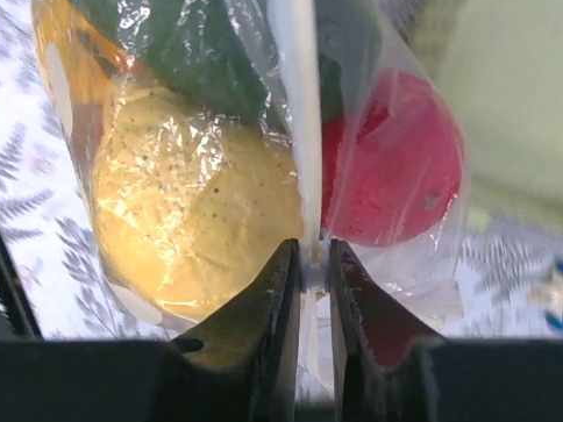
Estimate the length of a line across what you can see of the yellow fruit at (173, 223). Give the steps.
Physical size: about 6.1 cm
Opposite edges: (139, 294), (226, 117)
Apparent size = sqrt((226 - 139)^2 + (294 - 117)^2) = 197 px
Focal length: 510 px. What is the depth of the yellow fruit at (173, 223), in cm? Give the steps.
Depth = focal length * physical size / apparent size = 510 * 6.1 / 197 = 15.8 cm
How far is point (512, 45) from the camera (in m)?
0.340
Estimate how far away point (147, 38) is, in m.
0.147
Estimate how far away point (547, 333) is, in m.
0.411
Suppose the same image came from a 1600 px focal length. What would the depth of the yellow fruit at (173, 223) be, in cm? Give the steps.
Depth = focal length * physical size / apparent size = 1600 * 6.1 / 197 = 49.5 cm
